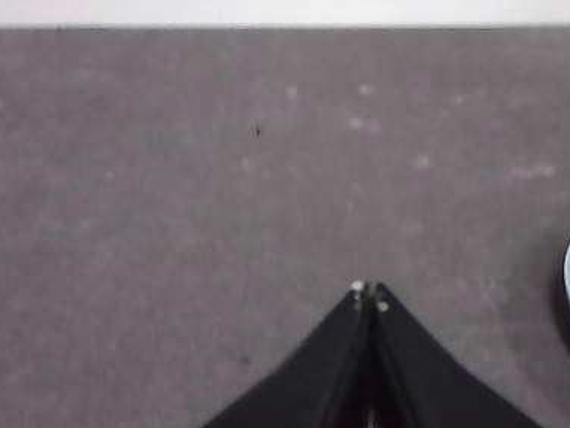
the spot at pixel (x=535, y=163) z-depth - 18.7 inches.
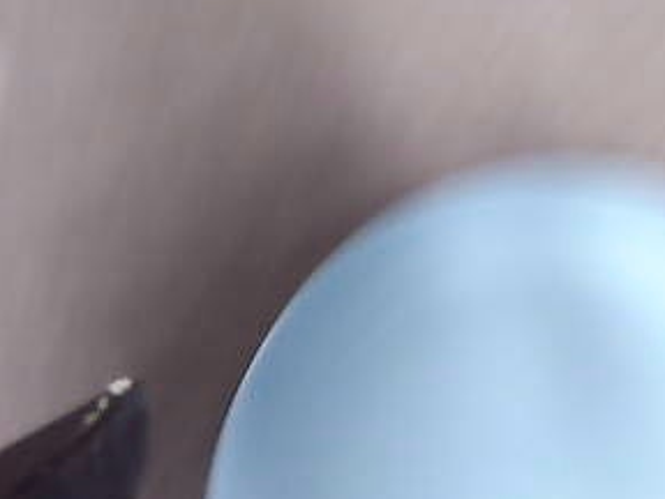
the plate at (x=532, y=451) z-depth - 12.7 inches.
